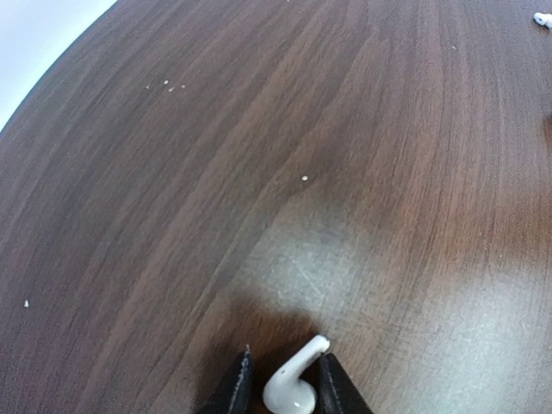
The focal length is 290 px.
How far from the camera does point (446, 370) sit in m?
0.09

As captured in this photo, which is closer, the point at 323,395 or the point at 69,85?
the point at 323,395

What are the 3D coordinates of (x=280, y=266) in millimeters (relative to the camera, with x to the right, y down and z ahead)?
(-1, 19, 109)

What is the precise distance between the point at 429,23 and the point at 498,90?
71 mm

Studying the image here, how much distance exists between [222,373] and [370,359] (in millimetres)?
55

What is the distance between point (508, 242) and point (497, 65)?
0.439 ft

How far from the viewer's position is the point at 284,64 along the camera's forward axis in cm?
14.6

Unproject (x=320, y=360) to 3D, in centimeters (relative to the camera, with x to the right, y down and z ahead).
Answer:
(1.3, 5.0, 9.2)

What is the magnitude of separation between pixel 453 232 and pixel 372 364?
0.06 m

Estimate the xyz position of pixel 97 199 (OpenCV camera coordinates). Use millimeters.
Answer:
(-91, -8, 122)

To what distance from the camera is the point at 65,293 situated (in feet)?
0.35

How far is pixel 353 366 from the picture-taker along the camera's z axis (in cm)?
9.5

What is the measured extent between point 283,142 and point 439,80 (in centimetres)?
10.3

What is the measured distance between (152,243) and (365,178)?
95 millimetres

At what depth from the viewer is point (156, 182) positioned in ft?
0.41

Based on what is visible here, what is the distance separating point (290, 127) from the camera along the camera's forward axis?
0.13 m

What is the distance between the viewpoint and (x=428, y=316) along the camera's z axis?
100 millimetres

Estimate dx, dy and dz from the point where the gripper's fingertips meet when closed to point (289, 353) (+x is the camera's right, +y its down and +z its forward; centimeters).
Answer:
(0.1, -0.3, 0.5)

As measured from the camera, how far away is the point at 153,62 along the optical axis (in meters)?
0.15

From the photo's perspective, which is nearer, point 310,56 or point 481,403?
point 481,403

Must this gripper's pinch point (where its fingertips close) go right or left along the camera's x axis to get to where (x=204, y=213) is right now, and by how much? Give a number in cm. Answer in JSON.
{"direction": "left", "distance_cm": 3.4}

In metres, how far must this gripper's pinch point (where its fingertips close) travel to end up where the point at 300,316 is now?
0.02

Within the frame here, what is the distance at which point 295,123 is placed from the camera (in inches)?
5.16

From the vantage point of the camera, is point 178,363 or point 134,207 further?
point 134,207

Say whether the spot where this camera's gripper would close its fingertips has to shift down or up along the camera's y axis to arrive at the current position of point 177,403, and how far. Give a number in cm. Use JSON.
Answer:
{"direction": "down", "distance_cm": 2.0}
